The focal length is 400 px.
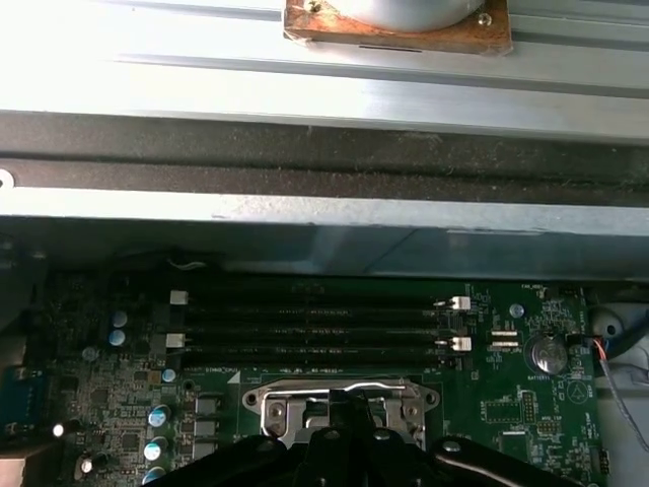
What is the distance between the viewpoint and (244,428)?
0.660ft

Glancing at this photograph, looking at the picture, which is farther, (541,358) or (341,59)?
(341,59)

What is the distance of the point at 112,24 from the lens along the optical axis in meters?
0.26

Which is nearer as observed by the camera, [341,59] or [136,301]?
[136,301]

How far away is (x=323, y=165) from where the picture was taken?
7.3cm

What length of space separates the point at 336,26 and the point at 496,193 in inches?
9.22

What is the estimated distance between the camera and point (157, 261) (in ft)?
0.63

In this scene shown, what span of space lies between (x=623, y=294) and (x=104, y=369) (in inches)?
11.44

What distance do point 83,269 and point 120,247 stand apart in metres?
0.05

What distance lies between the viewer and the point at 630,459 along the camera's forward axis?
0.23 meters

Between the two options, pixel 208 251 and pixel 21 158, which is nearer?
pixel 21 158

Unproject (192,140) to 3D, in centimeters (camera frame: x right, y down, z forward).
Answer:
(-2.4, -1.9, 7.1)

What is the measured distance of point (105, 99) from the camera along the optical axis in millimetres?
250

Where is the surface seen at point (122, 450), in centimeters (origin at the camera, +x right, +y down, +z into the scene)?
(-9.9, 9.9, 19.4)

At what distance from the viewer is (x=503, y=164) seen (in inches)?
2.98

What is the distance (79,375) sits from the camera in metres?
0.20

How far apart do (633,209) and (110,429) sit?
226 millimetres

